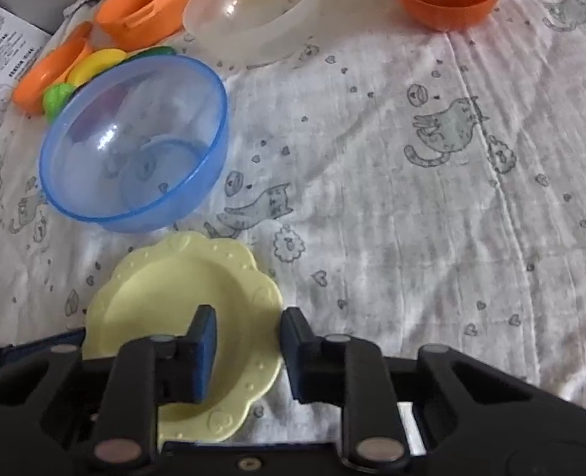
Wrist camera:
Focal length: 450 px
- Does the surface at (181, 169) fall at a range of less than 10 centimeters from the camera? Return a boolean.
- false
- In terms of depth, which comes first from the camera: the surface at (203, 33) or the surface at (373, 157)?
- the surface at (373, 157)
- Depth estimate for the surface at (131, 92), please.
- approximately 22.6 centimeters
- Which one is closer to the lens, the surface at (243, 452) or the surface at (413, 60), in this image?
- the surface at (243, 452)
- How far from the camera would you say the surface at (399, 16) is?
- approximately 23.6 centimeters
